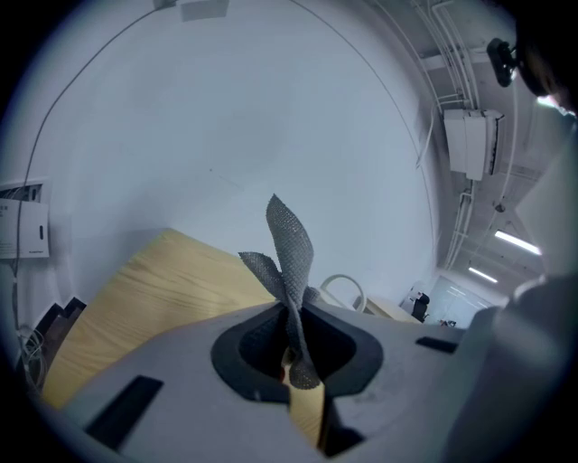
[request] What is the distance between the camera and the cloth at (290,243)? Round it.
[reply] 10 cm
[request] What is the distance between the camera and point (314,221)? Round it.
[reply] 61 cm
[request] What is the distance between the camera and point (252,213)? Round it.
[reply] 49 cm
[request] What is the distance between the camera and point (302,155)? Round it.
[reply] 50 cm
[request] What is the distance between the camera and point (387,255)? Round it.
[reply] 105 cm
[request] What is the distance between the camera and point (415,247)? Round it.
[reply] 141 cm
